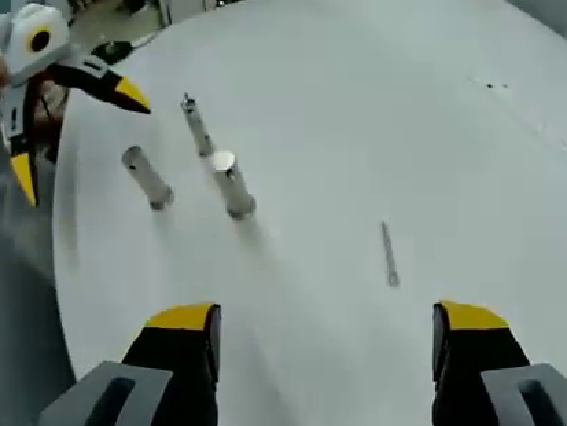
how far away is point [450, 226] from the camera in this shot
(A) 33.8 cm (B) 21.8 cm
(B) 21.8 cm
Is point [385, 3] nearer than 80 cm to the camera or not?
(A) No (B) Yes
(B) Yes
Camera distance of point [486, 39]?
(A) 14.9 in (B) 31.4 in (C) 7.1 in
(A) 14.9 in
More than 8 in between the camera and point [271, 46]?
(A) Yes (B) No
(A) Yes
